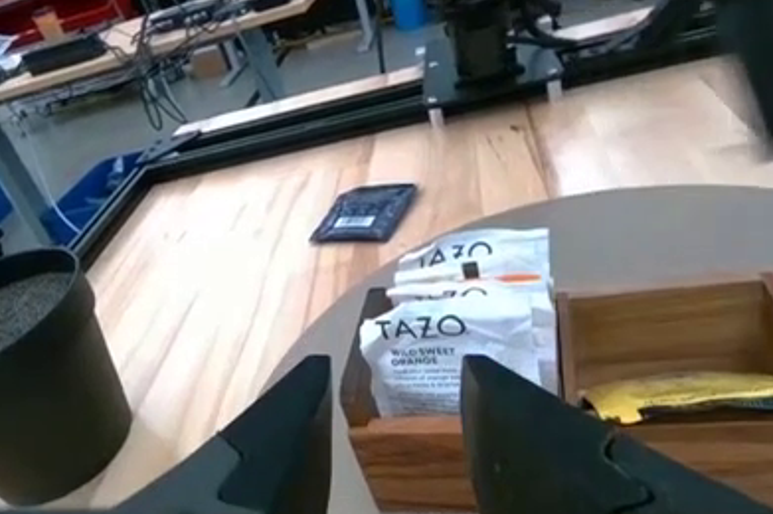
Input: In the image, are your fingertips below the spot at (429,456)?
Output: no
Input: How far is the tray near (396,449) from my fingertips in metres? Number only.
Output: 0.142
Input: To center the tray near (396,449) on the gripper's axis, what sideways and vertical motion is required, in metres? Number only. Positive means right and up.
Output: (0.010, -0.089)
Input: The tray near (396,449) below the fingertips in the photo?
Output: yes
